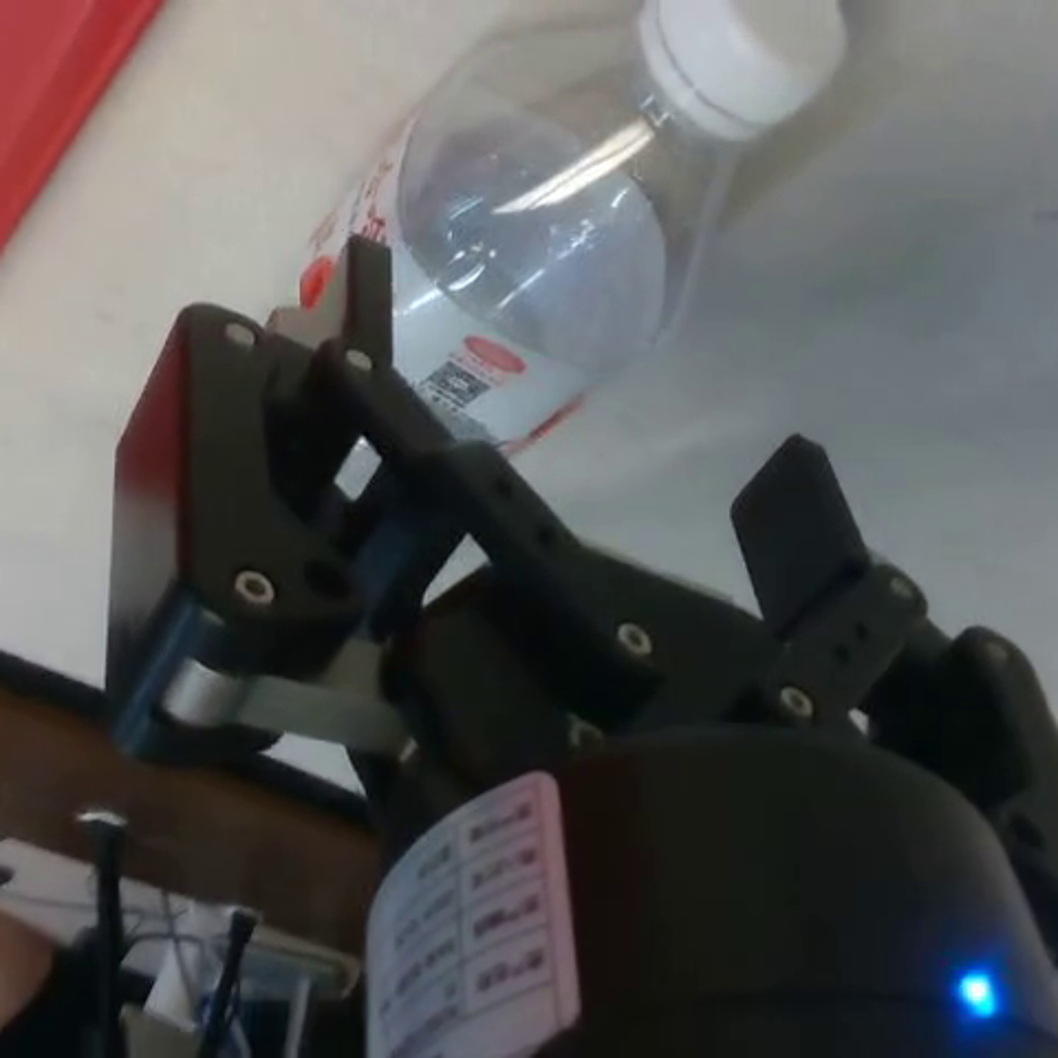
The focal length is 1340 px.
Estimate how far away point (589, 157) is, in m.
0.243
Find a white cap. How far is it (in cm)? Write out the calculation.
Location: (737, 65)
Edges: (651, 70), (834, 70)
Size in pixels = 834 − 651 = 183 px
Real size ≈ 2.9 cm
Depth = focal length × real size / size in pixels = 1340 × 2.9 / 183 = 21.2 cm
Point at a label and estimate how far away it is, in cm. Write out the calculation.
Location: (497, 391)
Edges: (347, 196), (518, 445)
Size in pixels = √((518 − 347)² + (445 − 196)²) = 302 px
Real size ≈ 6.5 cm
Depth = focal length × real size / size in pixels = 1340 × 6.5 / 302 = 28.8 cm
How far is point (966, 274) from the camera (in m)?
0.305
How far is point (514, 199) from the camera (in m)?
0.248
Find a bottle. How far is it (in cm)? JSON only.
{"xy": [547, 197], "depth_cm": 24.6}
